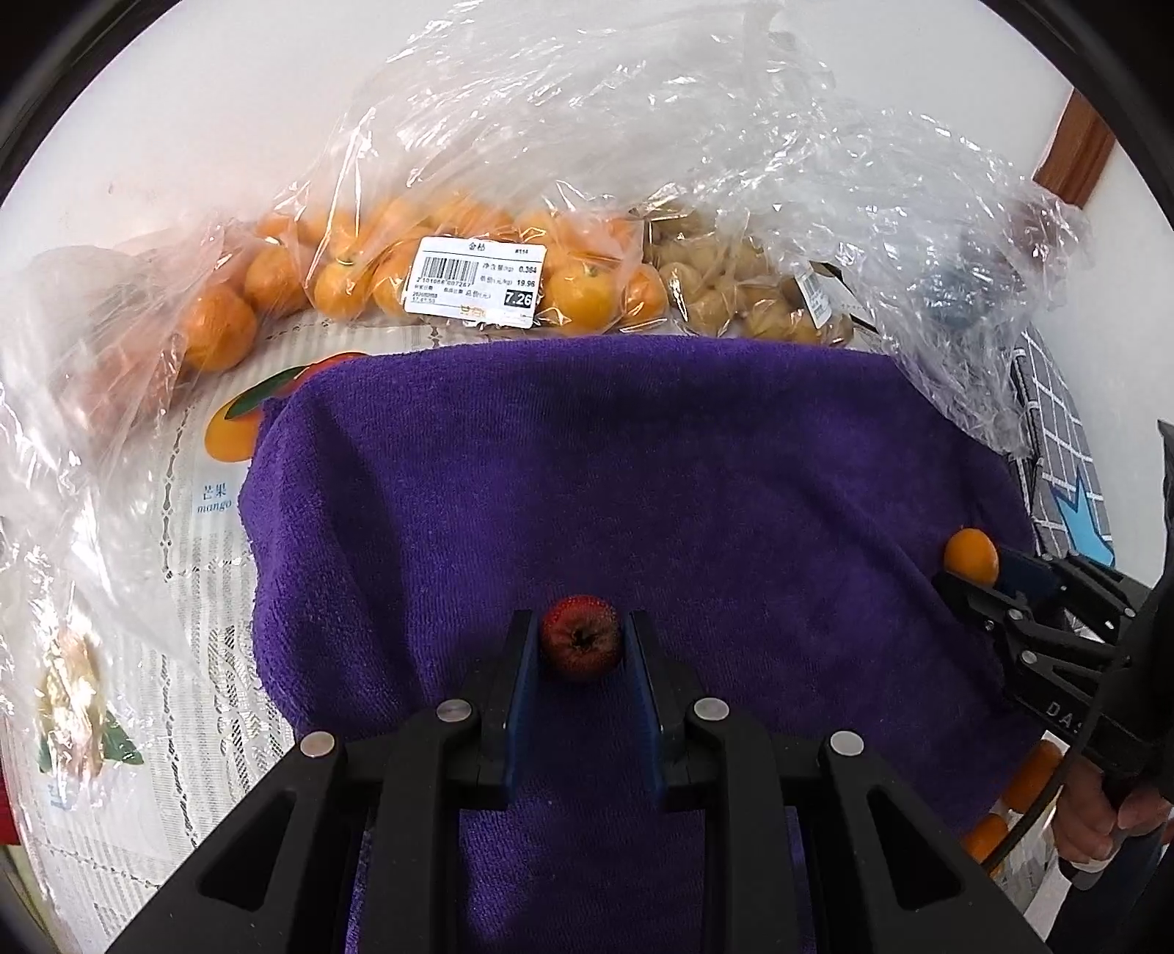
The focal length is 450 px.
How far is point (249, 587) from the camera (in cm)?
12.2
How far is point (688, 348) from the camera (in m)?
0.153
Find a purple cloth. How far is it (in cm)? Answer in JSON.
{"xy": [772, 498], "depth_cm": 16.8}
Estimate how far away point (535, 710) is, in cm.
11.9
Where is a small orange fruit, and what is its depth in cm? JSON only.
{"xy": [580, 296], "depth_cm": 17.2}
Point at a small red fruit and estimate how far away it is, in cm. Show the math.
Pixel: (580, 627)
Edge pixels: (572, 596), (588, 681)
Span in the image = sqrt((588 - 572)**2 + (681 - 596)**2) = 86 px
True span ~ 2.4 cm
Distance = focal length * true span / span in the image = 450 * 2.4 / 86 = 12.6 cm
